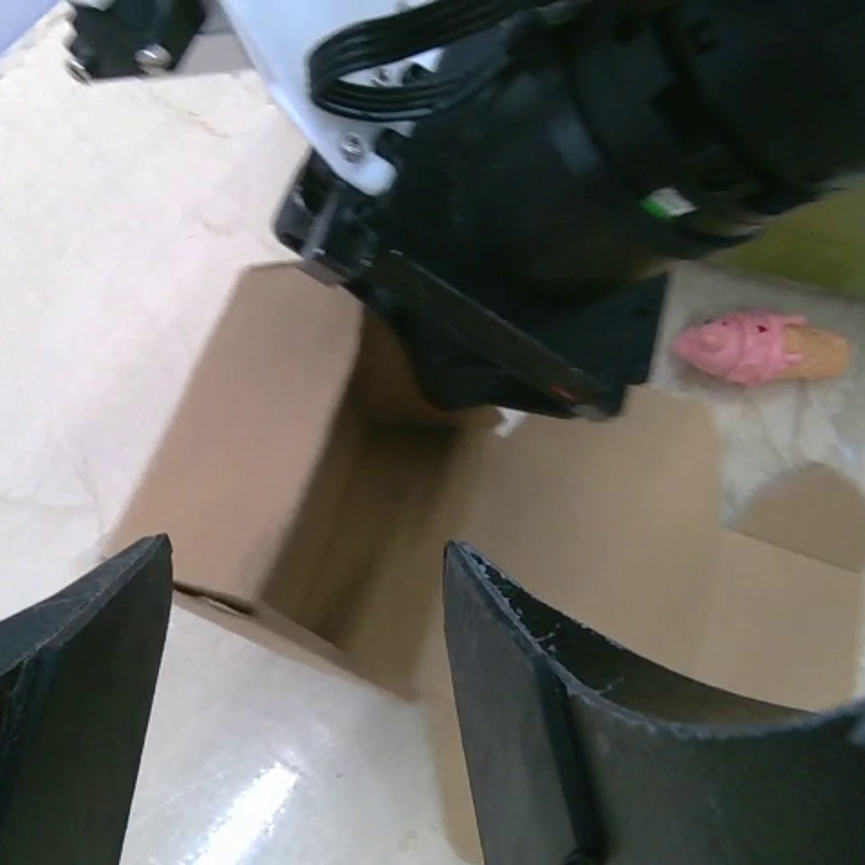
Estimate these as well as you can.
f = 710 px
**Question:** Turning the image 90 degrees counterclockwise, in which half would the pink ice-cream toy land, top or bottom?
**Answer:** Top

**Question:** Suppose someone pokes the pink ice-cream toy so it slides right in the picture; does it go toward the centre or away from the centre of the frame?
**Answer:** Away from the centre

